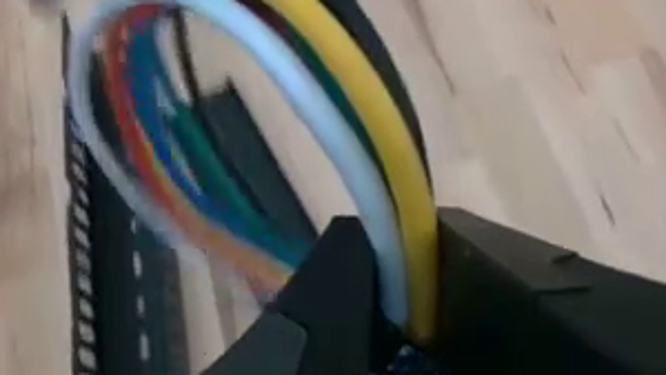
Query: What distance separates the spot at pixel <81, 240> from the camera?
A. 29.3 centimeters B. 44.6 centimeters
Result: B. 44.6 centimeters
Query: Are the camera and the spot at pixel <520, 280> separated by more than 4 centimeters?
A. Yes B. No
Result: A. Yes
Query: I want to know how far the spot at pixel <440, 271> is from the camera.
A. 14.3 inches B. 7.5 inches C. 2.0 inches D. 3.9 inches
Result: D. 3.9 inches
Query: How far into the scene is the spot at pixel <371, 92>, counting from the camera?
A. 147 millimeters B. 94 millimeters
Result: B. 94 millimeters
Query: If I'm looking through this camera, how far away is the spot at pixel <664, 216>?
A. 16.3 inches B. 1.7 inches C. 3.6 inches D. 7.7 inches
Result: A. 16.3 inches
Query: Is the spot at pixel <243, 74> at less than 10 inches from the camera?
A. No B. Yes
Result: A. No
